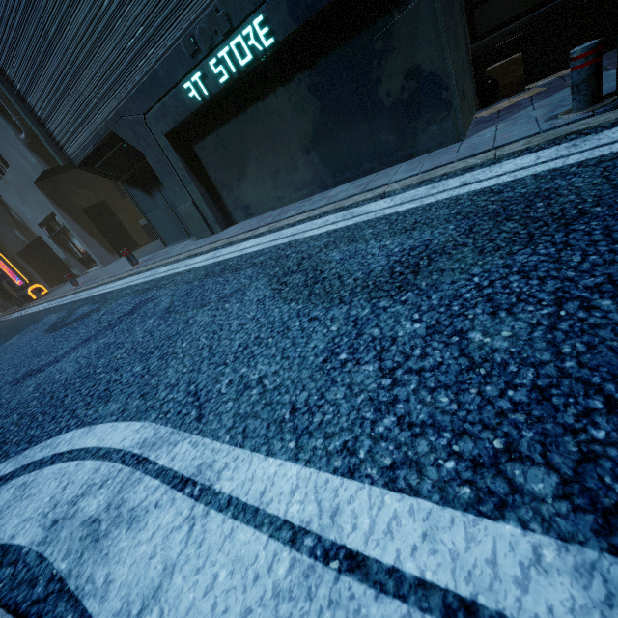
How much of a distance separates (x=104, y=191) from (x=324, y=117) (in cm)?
1402

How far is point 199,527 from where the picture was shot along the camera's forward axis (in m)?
1.22

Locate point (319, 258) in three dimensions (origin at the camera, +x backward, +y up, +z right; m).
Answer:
(-3.12, 0.51, 0.10)

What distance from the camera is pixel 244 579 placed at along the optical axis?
3.26ft

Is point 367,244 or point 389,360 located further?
point 367,244

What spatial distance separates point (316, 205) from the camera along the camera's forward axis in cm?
507

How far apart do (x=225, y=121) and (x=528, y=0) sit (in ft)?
18.7

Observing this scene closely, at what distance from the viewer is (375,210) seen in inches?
142

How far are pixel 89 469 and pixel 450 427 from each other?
204 centimetres

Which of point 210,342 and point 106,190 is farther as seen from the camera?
point 106,190

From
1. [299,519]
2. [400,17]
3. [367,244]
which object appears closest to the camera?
[299,519]

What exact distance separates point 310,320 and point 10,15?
9.23 meters

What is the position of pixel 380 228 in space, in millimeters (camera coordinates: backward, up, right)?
(-3057, 798, 712)

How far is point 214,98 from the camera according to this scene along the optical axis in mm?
5535

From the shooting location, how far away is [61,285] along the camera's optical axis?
17.0 meters

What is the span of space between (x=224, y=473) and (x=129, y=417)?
3.80 feet

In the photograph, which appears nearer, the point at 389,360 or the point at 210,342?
the point at 389,360

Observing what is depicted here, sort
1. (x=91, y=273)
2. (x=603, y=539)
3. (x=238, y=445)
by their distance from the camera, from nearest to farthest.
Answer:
(x=603, y=539)
(x=238, y=445)
(x=91, y=273)

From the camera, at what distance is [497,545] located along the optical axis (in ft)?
2.63

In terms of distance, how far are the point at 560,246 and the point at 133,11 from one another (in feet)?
22.9

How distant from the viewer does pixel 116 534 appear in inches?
53.8

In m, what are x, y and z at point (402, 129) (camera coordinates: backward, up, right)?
(-4.58, 2.66, 1.38)

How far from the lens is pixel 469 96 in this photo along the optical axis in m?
5.20
